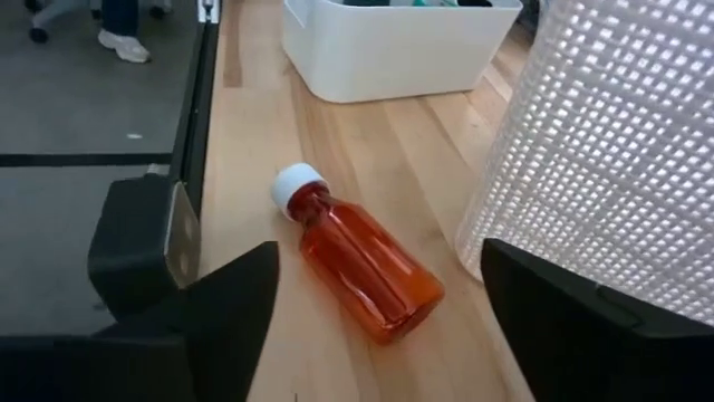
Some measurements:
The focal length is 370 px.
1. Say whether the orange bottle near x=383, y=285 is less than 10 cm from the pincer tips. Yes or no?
Yes
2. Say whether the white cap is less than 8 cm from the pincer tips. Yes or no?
No
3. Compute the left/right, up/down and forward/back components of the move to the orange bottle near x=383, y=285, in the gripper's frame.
0.2 cm right; 3.7 cm down; 4.4 cm forward
